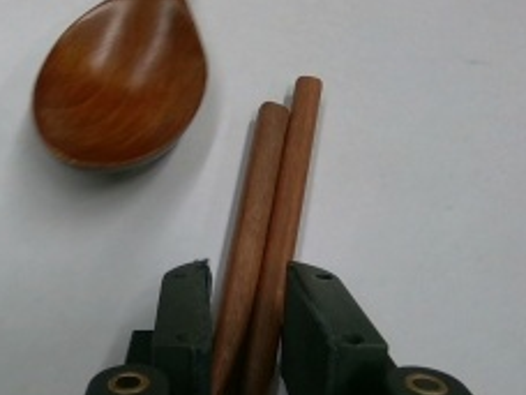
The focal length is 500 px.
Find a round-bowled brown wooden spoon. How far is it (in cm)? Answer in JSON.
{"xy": [121, 77], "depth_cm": 12.3}
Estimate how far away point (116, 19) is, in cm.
13.1
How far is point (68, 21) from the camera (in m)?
0.151
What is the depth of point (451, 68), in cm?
15.3
